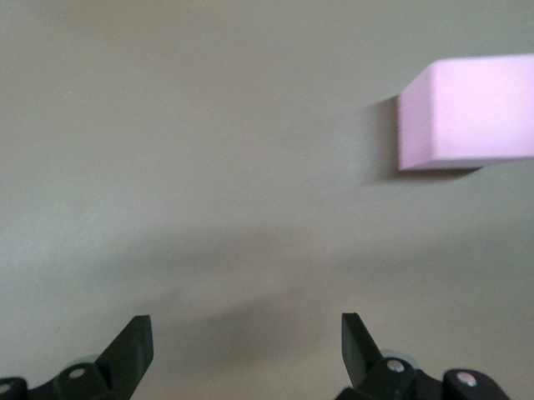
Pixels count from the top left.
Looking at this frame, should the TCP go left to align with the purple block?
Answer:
no
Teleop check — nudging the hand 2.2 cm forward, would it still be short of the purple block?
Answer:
yes
